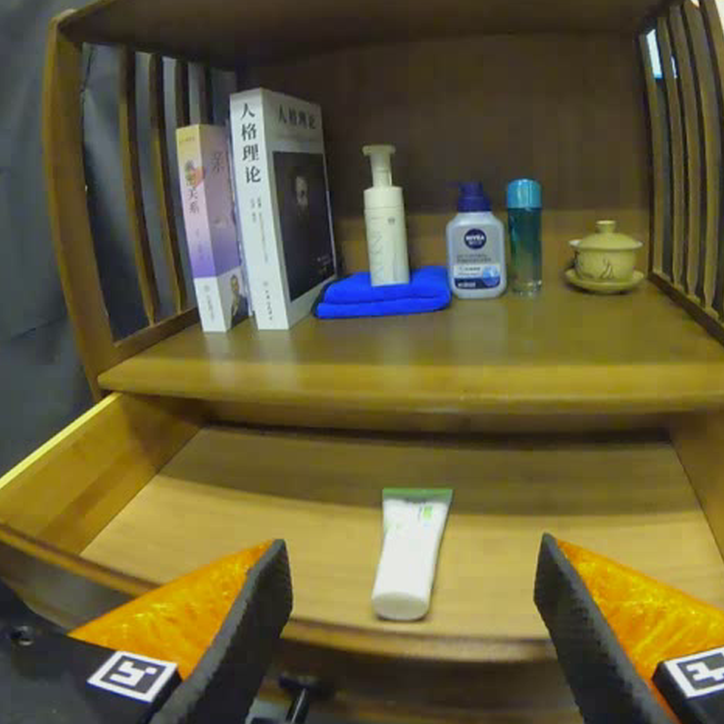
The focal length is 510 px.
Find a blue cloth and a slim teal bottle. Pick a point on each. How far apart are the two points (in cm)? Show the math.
Blue cloth: at (356, 299), depth ~ 49.3 cm
Slim teal bottle: at (522, 193), depth ~ 49.6 cm
Offset in the image plane ~ 21.1 cm
Depth offset = 49.6 - 49.3 = 0.3 cm
Straight-line distance = sqrt(offset in the image plane**2 + depth offset**2) = sqrt(21.1**2 + 0.3**2) = 21.1 cm
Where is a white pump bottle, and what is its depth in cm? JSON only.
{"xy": [384, 198], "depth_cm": 52.0}
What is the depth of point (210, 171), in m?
0.437
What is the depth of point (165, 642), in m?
0.078
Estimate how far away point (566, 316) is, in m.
0.453
